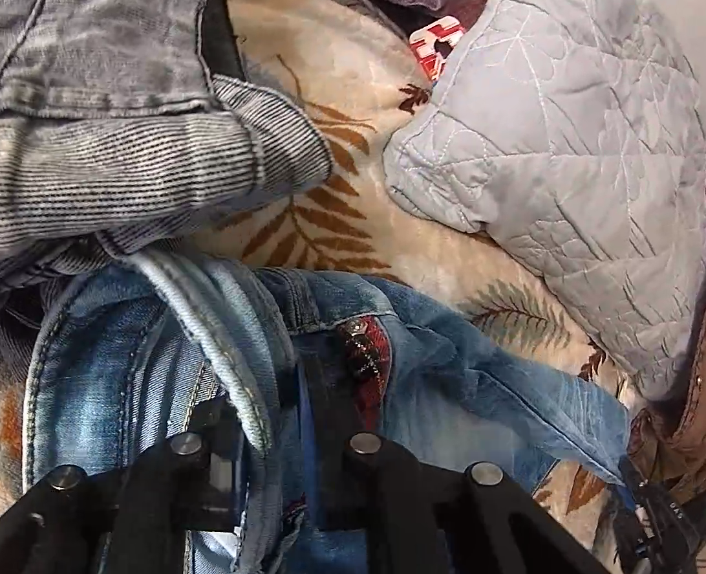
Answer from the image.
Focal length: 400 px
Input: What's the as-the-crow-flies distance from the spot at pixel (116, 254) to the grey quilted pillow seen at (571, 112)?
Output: Roughly 304 mm in a straight line.
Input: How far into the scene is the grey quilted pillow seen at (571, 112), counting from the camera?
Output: 247 mm, roughly.
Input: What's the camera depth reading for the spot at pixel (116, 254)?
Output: Estimated at 85 mm.
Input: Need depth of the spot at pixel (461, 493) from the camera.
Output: 72 mm.
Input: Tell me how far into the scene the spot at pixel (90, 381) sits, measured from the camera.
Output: About 117 mm.
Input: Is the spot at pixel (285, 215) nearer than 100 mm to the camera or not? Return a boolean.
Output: False
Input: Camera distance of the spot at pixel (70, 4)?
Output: The spot at pixel (70, 4) sits about 85 mm away.
